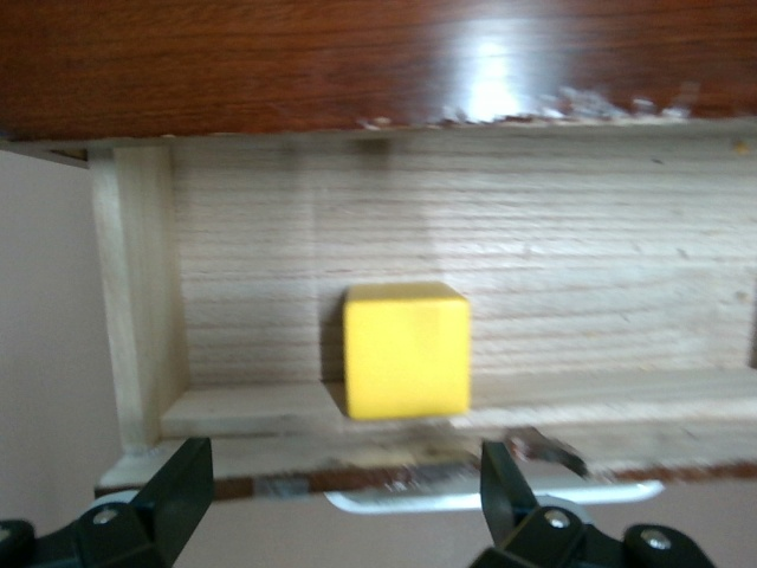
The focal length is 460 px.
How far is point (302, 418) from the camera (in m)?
0.192
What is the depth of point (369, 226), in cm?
21.9
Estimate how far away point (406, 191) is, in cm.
21.7
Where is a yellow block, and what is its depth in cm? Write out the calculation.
Position in the image: (408, 350)
Endpoints: (343, 352), (470, 348)
Apparent span = sqrt((470 - 343)^2 + (352 - 348)^2) = 127 px
Actual span: about 5.0 cm
Depth = focal length * actual span / apparent span = 460 * 5.0 / 127 = 18.1 cm
